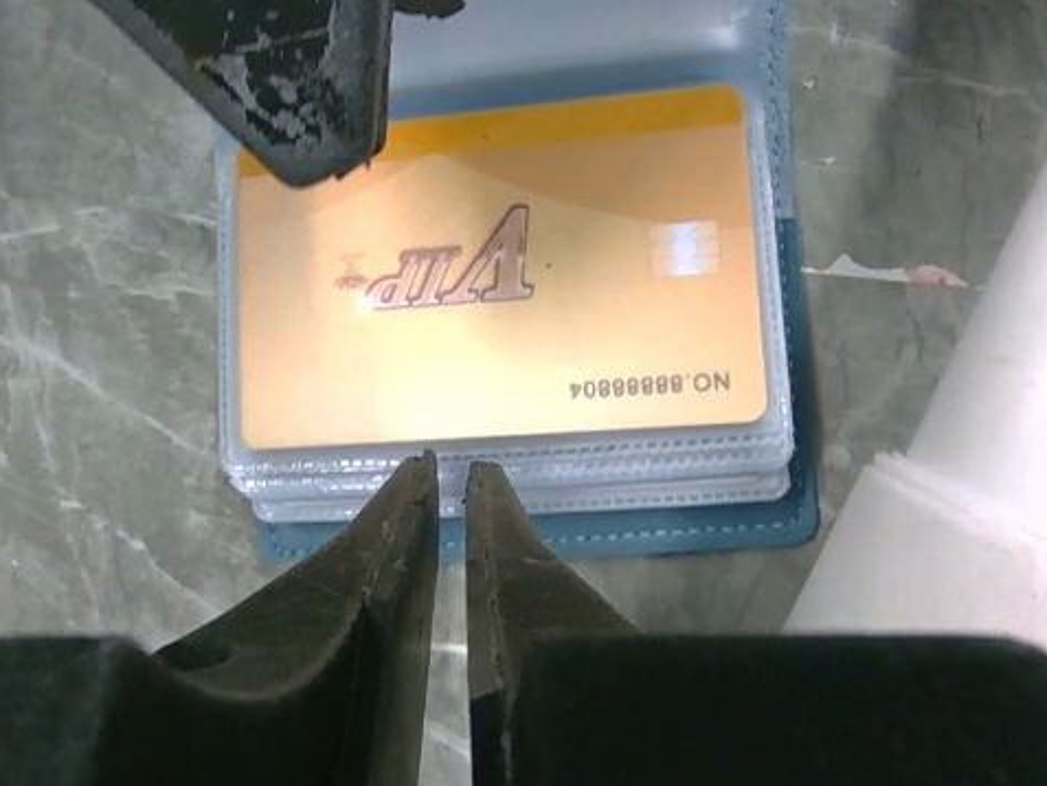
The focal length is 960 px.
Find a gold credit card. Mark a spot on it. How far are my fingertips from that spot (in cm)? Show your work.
Where the fingertips would meet: at (447, 482), depth ≈ 14.9 cm
Gold credit card: at (497, 288), depth ≈ 15.5 cm
Ahead = object depth - fingertip depth = 15.5 - 14.9 = 0.6 cm
Right of the fingertips ≈ 0.8 cm
Down from the fingertips ≈ -3.1 cm
Distance = sqrt(ahead^2 + right^2 + down^2) = sqrt(0.6^2 + 0.8^2 + (-3.1)^2) = 3.3 cm
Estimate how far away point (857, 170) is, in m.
0.166
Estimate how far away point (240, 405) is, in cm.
16.1
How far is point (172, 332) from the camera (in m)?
0.190
